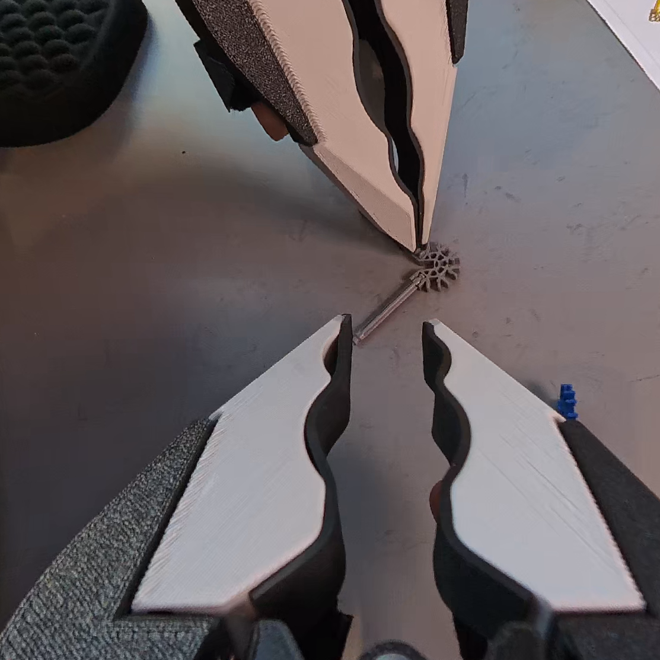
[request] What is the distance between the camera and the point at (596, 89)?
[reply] about 21.8 centimetres
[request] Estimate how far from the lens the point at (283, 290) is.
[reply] about 22.4 centimetres
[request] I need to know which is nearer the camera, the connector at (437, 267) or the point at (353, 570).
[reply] the point at (353, 570)
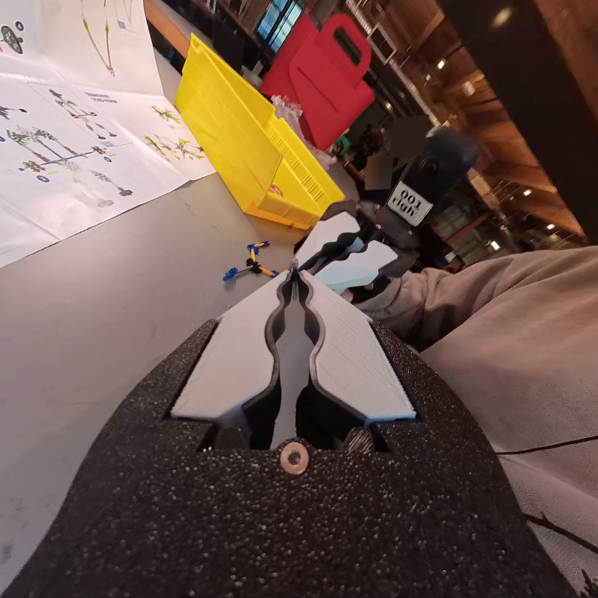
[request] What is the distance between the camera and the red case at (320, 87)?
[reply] about 85.4 centimetres
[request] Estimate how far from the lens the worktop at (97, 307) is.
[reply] about 16.0 centimetres
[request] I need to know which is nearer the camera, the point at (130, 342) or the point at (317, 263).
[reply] the point at (130, 342)
